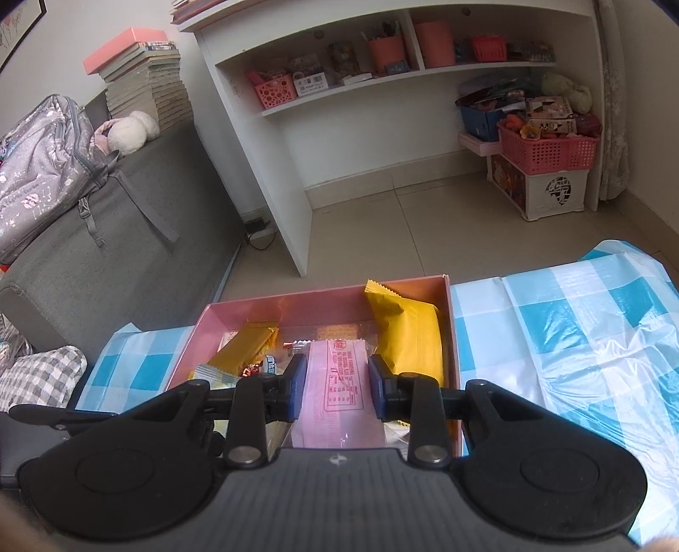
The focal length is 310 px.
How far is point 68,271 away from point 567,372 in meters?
0.70

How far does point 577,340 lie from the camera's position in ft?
0.70

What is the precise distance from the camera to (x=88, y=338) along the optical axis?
0.43m

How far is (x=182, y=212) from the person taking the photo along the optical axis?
78.1 centimetres

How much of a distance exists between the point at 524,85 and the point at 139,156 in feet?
3.72

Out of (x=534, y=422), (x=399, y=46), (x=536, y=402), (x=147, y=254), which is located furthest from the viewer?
(x=399, y=46)

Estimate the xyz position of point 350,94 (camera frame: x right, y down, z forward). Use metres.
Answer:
(0.047, -0.663, 0.934)

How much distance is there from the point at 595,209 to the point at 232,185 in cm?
128.2

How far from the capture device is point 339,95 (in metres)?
0.93

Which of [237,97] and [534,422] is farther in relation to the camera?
[237,97]

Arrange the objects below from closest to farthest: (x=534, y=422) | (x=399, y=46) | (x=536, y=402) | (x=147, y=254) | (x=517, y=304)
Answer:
(x=534, y=422) → (x=536, y=402) → (x=517, y=304) → (x=147, y=254) → (x=399, y=46)

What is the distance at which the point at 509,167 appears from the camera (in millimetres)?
843

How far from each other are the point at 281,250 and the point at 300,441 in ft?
3.27

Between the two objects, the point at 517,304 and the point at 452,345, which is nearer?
the point at 452,345

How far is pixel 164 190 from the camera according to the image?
70.6cm

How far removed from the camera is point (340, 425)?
0.363ft

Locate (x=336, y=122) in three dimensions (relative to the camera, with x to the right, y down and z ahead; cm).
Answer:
(0.0, -58.1, 100.3)

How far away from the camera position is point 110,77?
580mm

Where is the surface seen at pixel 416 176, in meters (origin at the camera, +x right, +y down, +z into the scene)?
(0.307, -0.431, 1.133)

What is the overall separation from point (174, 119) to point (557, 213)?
4.039 ft

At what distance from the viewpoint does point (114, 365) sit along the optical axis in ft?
1.20

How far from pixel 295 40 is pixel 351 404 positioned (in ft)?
3.48
